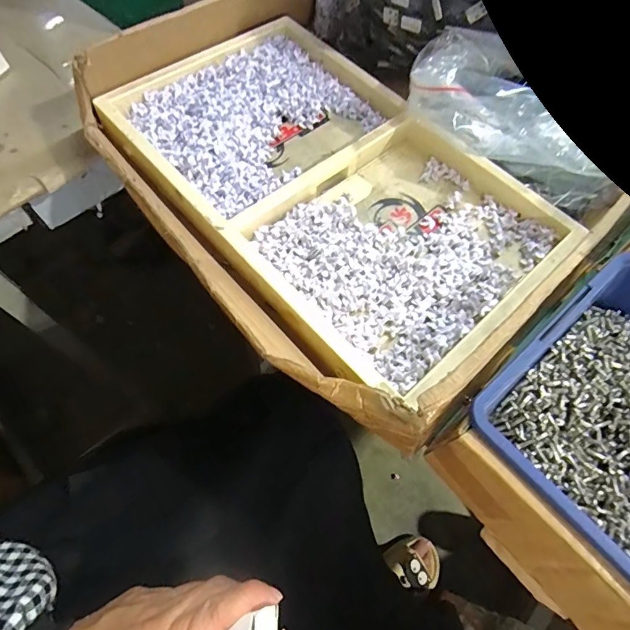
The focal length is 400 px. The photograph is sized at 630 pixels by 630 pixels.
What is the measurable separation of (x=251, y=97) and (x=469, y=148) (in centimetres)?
17.4

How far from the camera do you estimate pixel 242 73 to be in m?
0.34

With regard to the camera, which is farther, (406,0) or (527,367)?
(406,0)

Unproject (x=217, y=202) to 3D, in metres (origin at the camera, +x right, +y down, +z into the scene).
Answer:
(-0.069, -0.079, 0.286)

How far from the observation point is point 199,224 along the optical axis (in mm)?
271

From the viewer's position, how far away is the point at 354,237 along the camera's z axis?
0.28 meters

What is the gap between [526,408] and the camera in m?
0.20

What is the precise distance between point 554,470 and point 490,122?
226 millimetres

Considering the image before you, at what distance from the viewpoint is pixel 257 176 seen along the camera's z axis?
0.30m

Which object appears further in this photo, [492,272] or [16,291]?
[16,291]

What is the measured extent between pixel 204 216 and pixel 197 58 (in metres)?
0.17

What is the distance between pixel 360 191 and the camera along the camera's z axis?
0.31m

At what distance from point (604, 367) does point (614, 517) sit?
0.239 feet

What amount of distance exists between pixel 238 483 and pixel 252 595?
0.14 m

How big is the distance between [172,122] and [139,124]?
0.03 m

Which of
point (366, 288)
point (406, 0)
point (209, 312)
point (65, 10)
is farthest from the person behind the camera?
point (209, 312)

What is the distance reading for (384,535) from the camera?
88.1 centimetres

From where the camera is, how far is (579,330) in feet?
0.72

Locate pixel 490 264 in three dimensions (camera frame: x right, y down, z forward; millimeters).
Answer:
(122, -35, 281)

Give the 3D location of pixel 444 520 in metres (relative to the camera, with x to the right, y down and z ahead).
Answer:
(0.284, 0.452, 0.884)

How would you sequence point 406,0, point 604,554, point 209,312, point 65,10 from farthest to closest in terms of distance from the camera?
point 209,312
point 65,10
point 406,0
point 604,554

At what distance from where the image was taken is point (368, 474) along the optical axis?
93.5cm

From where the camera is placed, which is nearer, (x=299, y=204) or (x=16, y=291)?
(x=299, y=204)
